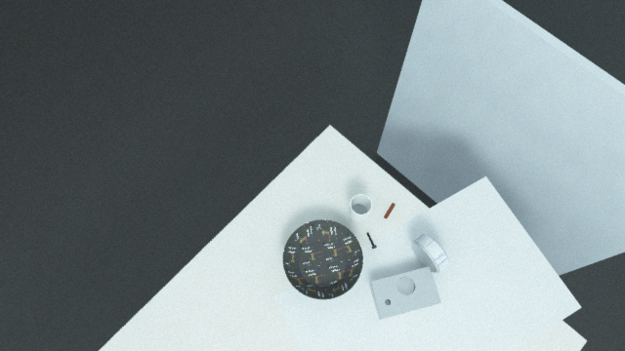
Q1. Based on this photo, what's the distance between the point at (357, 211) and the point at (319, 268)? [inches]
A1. 6in.

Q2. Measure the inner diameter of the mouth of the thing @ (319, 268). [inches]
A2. 7in.

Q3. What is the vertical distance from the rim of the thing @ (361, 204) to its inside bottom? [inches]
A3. 2in.

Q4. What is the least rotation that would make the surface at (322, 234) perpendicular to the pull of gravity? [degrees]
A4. 52°.

